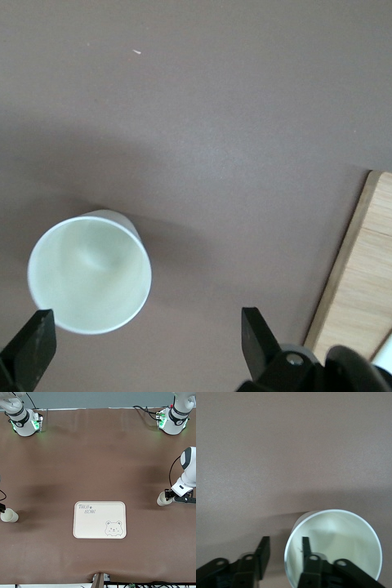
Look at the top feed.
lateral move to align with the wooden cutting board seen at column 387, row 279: Right by 20.9 cm.
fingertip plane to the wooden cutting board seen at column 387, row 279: 11.3 cm.
